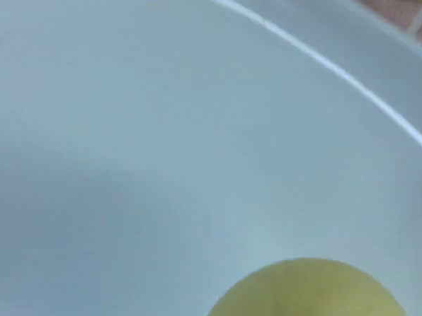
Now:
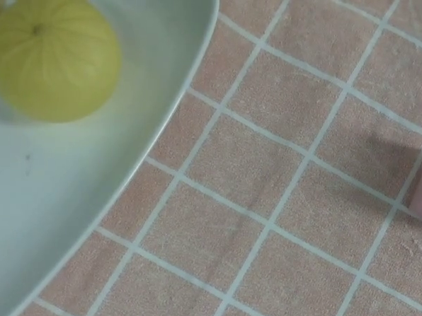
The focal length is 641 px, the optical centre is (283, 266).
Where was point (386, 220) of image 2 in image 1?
out of view
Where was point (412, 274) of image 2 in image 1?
out of view
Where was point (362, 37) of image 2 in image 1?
out of view
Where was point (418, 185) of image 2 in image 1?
out of view
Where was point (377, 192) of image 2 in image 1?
out of view
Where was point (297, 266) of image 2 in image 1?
out of view
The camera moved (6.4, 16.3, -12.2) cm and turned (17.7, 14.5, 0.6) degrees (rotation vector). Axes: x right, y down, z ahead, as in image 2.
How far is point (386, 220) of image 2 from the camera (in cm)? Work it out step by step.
In image 1: out of view, so can't triangulate
Depth by eye ≈ 31.0 cm
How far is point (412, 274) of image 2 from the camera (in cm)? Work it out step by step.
In image 1: out of view, so can't triangulate
Depth by eye ≈ 30.5 cm
